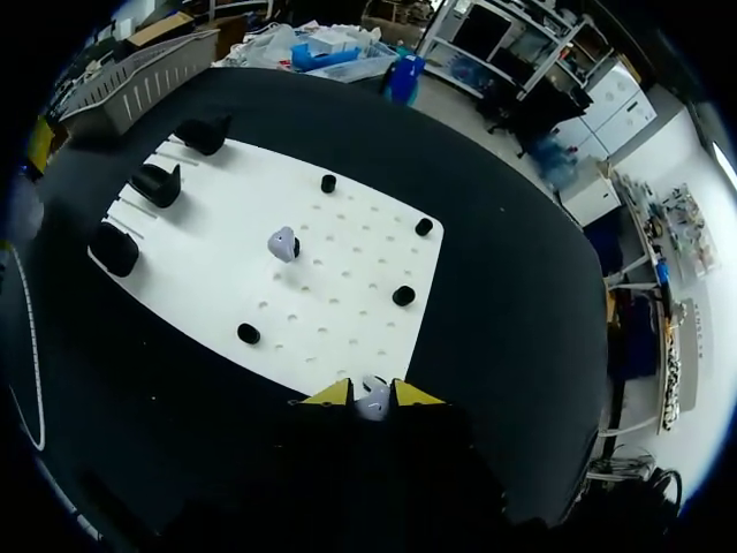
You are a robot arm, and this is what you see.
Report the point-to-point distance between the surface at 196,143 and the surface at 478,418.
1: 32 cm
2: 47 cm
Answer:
1
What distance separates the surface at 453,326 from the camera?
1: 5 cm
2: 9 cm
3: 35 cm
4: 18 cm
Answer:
4
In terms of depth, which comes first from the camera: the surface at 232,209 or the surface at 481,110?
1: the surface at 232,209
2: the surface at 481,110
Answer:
1
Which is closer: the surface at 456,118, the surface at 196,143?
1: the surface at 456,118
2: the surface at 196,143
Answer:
2
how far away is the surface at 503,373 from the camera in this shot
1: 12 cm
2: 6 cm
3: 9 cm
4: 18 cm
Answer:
4
